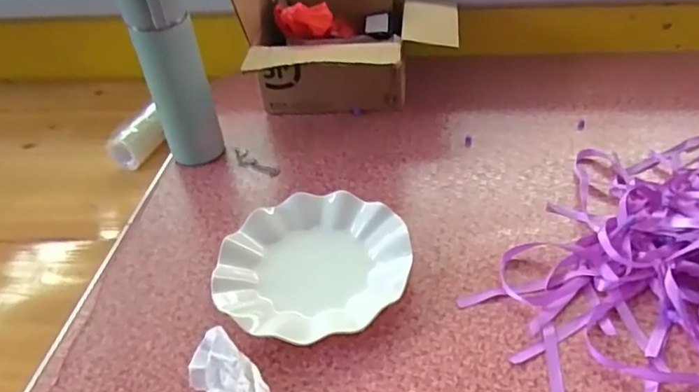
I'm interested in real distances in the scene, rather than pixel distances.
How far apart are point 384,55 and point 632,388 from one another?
42.4 centimetres

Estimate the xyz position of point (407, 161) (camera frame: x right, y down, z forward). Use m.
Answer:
(0.071, -0.042, 0.671)

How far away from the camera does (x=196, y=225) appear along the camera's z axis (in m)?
0.616

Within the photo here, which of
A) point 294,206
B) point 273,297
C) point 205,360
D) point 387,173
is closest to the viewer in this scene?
point 205,360

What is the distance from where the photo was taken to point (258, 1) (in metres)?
0.739

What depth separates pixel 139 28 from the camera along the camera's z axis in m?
0.577

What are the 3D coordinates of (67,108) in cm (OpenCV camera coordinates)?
(-43.5, -13.6, 87.8)

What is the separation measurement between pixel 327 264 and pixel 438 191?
160 millimetres

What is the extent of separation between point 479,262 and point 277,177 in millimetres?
263

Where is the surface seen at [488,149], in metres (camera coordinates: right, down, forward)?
(0.171, -0.057, 0.675)

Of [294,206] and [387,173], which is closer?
[294,206]

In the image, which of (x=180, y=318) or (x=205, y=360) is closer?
(x=205, y=360)

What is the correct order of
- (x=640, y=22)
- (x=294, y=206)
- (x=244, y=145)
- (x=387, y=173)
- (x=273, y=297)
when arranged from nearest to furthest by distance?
(x=273, y=297)
(x=294, y=206)
(x=387, y=173)
(x=244, y=145)
(x=640, y=22)

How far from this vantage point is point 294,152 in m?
0.703

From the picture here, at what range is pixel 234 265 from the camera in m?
0.546

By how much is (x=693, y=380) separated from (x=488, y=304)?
16.6cm

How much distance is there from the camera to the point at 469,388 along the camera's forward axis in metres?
0.445

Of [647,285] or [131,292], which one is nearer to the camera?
[647,285]

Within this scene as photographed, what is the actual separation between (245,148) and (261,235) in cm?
17.9

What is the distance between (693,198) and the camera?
54.4 centimetres

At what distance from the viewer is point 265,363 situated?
0.480m

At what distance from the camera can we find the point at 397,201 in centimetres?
61.6

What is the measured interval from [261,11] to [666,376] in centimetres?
62.3
